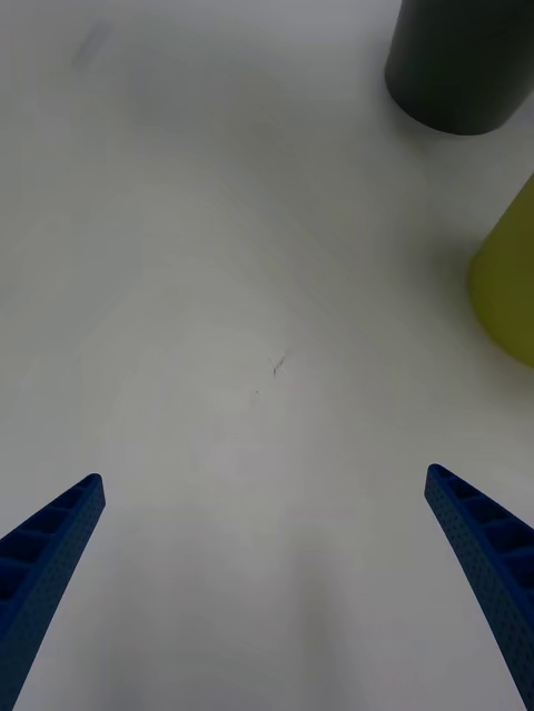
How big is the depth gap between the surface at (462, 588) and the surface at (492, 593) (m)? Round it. 0.19 m
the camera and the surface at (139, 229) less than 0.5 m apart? yes
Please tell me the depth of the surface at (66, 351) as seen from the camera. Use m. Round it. 0.34 m
